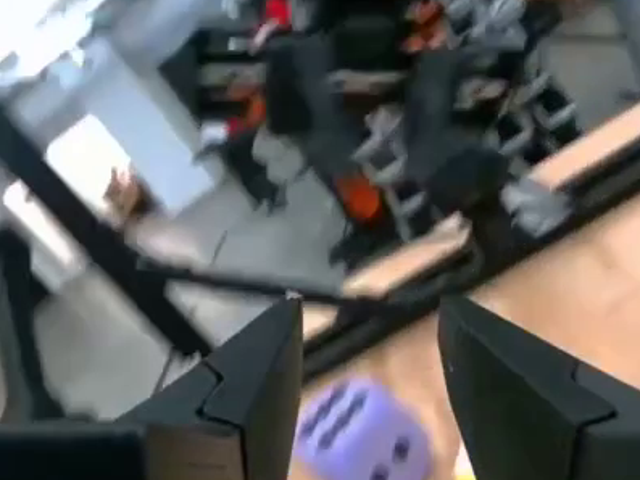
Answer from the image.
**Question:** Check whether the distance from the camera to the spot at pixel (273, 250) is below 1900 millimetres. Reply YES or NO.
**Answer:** NO.

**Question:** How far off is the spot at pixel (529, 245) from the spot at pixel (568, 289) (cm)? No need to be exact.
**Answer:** Roughly 8 centimetres.

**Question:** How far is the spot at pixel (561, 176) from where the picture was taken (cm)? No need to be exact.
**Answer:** Roughly 64 centimetres.

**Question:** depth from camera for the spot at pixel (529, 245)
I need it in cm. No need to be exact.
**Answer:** Roughly 56 centimetres.

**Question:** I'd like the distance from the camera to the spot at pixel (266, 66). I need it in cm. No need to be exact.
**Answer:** Roughly 26 centimetres.

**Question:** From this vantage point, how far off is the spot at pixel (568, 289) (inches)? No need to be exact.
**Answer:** Roughly 19 inches.

